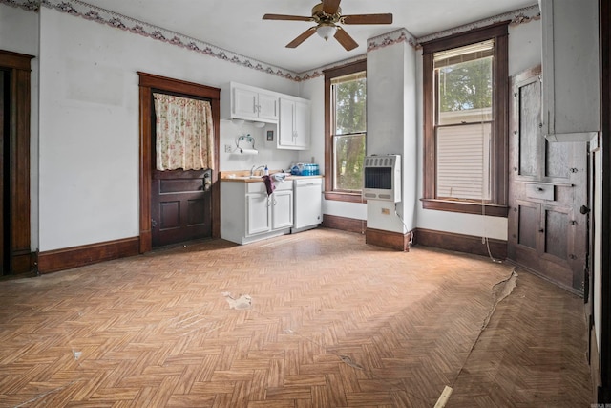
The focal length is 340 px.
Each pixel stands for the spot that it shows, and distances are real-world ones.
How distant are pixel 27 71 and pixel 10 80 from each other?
0.62 feet

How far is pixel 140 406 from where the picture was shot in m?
1.65

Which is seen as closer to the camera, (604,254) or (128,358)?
(604,254)

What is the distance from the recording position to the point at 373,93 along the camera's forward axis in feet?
16.5

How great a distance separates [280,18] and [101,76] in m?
2.34

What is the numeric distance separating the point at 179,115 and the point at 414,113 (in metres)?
3.46

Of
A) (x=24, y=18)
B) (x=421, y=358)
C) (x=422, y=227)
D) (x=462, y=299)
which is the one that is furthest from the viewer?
(x=422, y=227)

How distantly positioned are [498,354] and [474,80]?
3.70m

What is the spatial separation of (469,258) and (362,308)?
2.26 metres

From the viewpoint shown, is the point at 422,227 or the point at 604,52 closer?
the point at 604,52

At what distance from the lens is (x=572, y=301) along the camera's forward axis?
290 centimetres

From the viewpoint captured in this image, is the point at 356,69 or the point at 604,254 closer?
the point at 604,254

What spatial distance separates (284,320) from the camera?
259 centimetres

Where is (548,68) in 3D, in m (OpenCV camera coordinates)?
(1.25, -0.70, 1.73)

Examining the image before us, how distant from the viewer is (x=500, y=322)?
8.32 ft

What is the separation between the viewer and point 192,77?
16.5 ft

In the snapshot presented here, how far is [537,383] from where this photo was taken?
182 cm

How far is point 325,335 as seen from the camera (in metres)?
2.35

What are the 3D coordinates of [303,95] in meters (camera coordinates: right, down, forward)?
(-0.05, -2.17, 6.70)

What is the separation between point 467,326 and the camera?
97.6 inches

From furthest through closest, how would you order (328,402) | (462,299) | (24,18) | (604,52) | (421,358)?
(24,18) > (462,299) > (421,358) > (328,402) > (604,52)

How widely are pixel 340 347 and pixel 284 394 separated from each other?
22.2 inches

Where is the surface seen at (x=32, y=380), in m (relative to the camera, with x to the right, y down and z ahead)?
(-1.51, 0.98, 1.86)
